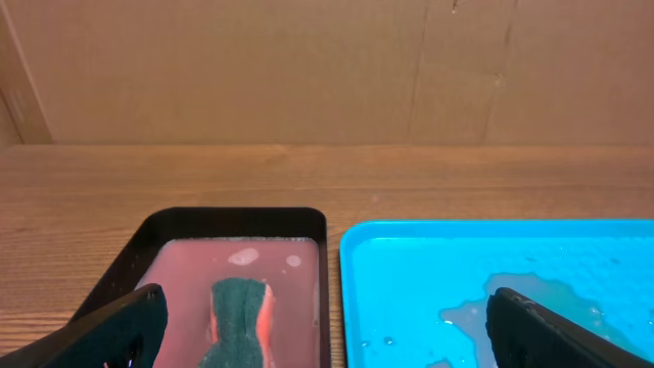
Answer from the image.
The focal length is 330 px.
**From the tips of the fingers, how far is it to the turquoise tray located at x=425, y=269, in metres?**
0.266 m

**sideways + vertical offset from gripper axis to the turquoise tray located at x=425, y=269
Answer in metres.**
Right by 0.099 m, down by 0.153 m

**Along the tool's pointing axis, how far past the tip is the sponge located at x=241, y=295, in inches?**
5.1 in

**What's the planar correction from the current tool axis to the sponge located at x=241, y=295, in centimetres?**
Left by 6.9 cm, down by 12.6 cm

